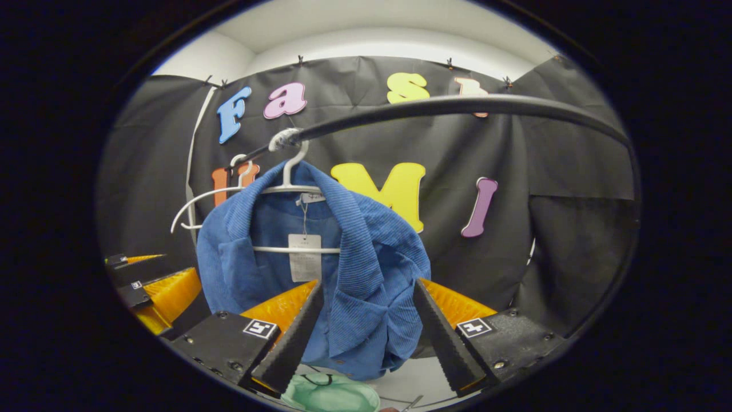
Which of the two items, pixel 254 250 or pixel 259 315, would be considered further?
pixel 254 250

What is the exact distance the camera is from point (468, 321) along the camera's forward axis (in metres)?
0.07

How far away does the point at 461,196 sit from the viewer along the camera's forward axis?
65.4 cm

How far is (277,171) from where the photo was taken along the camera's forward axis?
0.20 metres

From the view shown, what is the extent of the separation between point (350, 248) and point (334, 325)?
0.14 m

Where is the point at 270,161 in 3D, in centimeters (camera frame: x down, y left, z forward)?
(-21.9, 38.4, 62.8)

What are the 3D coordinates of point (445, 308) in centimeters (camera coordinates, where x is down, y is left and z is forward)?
(7.2, -5.0, 9.5)

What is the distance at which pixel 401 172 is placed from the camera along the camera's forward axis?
2.078 feet

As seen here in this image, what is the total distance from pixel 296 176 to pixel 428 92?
0.77m

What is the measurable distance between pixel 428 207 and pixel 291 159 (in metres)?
0.55

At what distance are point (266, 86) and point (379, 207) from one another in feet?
2.99

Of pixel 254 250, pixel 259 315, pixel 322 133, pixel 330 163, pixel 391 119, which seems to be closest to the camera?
pixel 259 315

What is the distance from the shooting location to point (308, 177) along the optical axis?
22.0 centimetres

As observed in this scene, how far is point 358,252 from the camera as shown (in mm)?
190

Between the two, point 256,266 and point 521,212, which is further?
point 521,212

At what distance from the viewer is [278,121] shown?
0.61 meters

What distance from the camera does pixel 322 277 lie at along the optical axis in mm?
247
